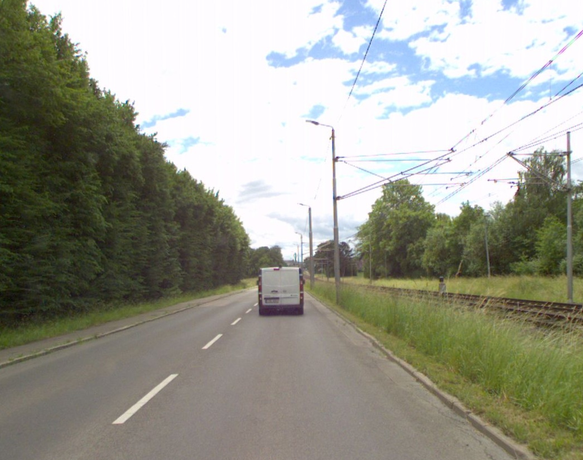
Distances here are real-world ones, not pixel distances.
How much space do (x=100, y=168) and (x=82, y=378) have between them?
2122 cm

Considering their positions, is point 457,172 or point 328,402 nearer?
point 328,402

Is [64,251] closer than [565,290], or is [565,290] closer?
[64,251]

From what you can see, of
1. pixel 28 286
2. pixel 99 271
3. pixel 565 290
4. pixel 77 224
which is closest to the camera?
pixel 28 286

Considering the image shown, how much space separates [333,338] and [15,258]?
11.2m

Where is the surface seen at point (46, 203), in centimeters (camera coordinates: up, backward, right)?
(92, -1975, -901)

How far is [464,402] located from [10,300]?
18317mm

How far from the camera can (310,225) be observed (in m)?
57.1

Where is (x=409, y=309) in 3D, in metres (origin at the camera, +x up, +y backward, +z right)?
(-1.85, -12.46, 2.71)

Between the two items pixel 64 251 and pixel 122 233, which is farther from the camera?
pixel 122 233

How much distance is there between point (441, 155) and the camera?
26.2 meters

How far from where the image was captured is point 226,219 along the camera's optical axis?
73.9 metres

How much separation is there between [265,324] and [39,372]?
29.3 feet

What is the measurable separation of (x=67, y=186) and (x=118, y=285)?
8.62 meters

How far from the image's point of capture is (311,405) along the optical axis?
618cm

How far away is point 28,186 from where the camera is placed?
18.5 metres

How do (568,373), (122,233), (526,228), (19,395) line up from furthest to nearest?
1. (526,228)
2. (122,233)
3. (19,395)
4. (568,373)

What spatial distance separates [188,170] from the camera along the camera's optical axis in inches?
2287

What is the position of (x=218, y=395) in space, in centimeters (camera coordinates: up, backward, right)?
(-215, -691, -96)

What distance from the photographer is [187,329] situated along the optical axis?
16041 mm

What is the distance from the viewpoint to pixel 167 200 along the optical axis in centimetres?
4171

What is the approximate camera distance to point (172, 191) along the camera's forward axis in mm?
46713

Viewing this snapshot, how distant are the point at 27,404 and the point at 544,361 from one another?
6.37m
